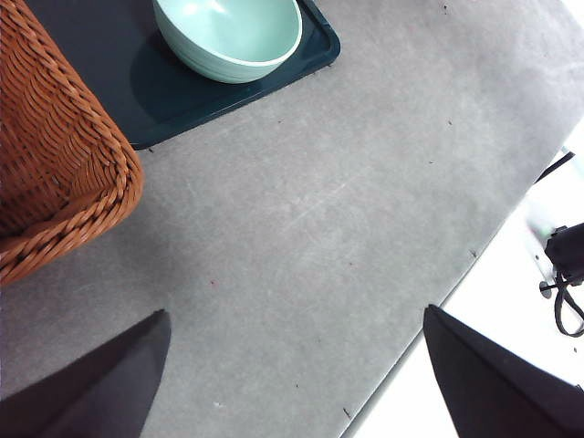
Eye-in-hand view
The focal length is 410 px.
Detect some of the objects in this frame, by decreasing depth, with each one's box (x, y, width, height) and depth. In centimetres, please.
1. mint green bowl: [153, 0, 149, 83]; 37.7 cm
2. dark tray: [28, 0, 312, 150]; 32.6 cm
3. brown wicker basket: [0, 0, 143, 285]; 26.1 cm

